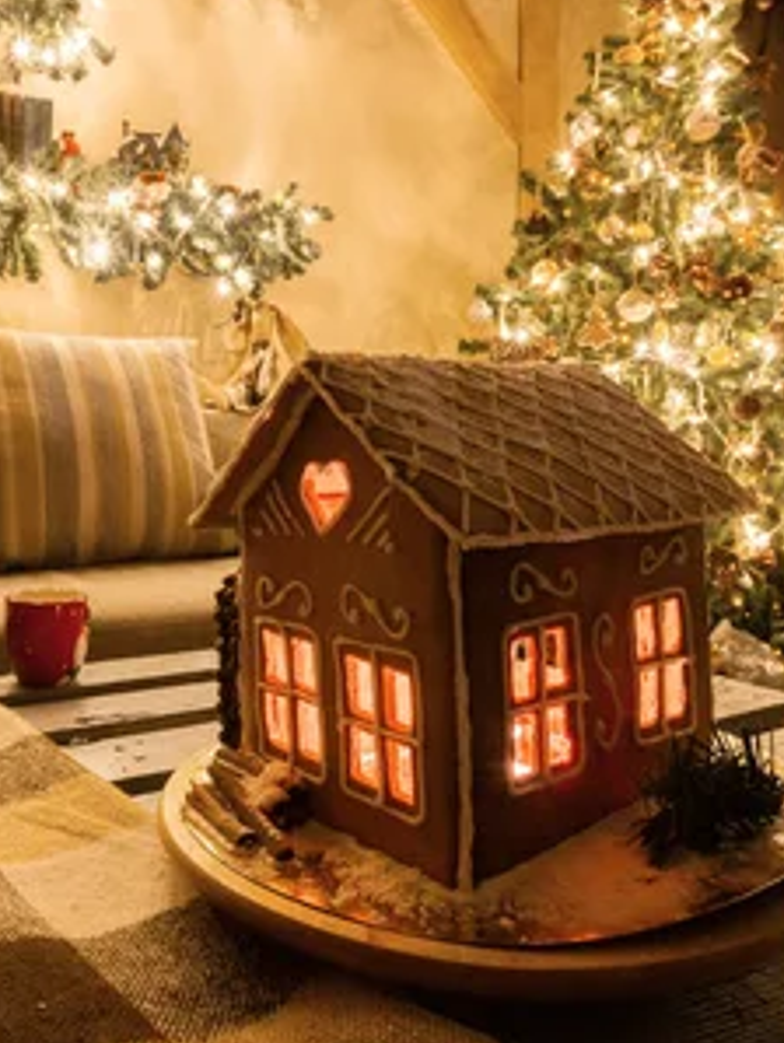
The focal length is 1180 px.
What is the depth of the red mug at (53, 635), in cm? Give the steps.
Opposite edges: (47, 592), (47, 691)
Real span ≈ 10.6 cm
Apparent span = 691 - 592 = 99 px
Distance = focal length * real span / apparent span = 1180 * 10.6 / 99 = 126.3 cm
